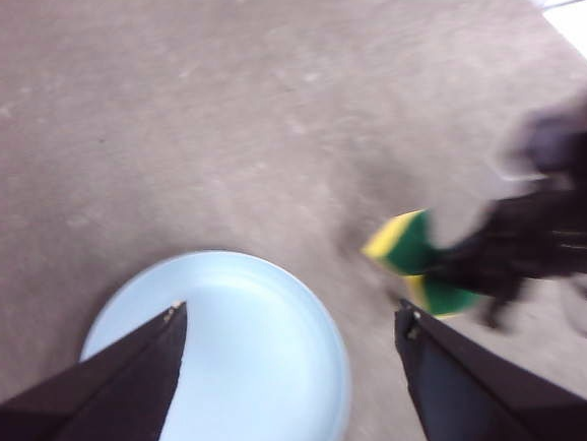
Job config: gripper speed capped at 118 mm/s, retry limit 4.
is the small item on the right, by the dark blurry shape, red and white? No, it's green and yellow.
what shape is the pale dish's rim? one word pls Round
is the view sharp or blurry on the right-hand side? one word Blurry
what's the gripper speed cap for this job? The gripper speed is capped at 118 mm/s.
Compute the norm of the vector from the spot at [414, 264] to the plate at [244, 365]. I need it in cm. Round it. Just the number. 18
